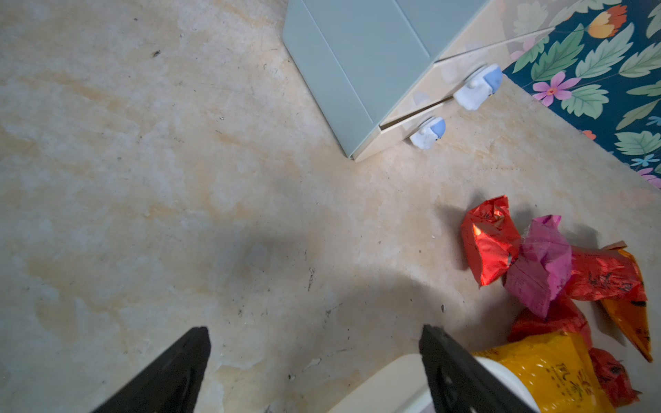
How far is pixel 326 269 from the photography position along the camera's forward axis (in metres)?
0.18

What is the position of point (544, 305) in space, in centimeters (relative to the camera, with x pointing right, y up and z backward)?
(19.2, -8.0, -19.9)

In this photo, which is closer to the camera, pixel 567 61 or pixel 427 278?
pixel 427 278

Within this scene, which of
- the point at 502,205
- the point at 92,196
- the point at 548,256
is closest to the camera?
the point at 92,196

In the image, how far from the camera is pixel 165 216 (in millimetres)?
158

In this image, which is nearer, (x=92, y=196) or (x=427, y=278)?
(x=92, y=196)

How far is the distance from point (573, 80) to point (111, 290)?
611 millimetres

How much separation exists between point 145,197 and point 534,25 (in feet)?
0.91

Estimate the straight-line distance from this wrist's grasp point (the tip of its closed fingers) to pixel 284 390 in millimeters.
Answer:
88

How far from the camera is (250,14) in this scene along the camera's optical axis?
23.1cm

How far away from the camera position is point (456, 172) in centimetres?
26.3

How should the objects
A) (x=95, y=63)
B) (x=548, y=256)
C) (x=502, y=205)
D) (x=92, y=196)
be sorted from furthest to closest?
1. (x=502, y=205)
2. (x=548, y=256)
3. (x=95, y=63)
4. (x=92, y=196)

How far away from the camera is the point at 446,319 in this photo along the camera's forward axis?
20.6cm

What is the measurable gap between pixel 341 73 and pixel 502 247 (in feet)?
0.63

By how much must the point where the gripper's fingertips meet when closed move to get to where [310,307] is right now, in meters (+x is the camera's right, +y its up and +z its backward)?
(-0.009, -0.020, -0.076)

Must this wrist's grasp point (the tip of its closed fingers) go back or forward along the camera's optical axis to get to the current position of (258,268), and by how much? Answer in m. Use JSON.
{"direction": "forward", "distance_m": 0.073}

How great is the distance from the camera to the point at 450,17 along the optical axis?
0.10 metres

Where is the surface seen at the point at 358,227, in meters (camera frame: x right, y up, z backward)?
(0.032, -0.017, -0.203)

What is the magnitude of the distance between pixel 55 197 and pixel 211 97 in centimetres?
11.9

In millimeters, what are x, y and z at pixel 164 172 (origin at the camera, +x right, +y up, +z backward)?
(-113, 23, -166)

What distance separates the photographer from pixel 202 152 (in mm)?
178

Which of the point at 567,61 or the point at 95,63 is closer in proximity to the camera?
the point at 95,63

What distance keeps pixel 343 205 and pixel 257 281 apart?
91 mm

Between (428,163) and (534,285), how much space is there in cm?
13.9

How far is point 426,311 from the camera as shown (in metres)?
0.20

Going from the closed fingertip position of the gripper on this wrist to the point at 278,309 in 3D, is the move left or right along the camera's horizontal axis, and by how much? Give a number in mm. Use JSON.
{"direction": "left", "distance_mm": 31}

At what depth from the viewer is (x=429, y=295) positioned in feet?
0.68
